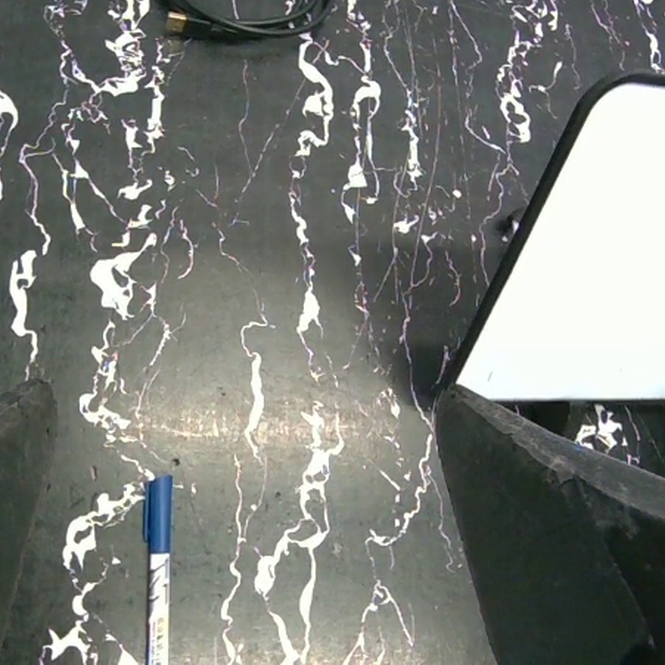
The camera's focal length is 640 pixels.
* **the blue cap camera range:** 35 centimeters
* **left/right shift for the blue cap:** Left: 5 centimeters
